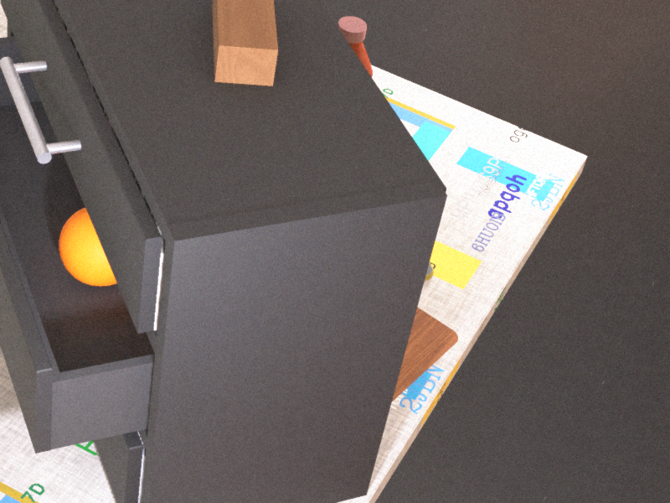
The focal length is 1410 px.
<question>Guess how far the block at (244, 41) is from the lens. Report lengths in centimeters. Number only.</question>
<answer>105.4</answer>
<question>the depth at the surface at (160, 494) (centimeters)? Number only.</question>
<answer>112.2</answer>
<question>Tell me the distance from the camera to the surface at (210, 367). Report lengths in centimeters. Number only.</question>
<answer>103.7</answer>
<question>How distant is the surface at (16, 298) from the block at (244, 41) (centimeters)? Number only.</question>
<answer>25.7</answer>
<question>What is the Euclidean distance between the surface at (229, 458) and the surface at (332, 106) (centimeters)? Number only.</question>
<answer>29.4</answer>
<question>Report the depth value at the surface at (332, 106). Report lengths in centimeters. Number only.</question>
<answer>106.7</answer>
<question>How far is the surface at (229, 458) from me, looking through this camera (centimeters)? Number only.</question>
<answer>112.6</answer>
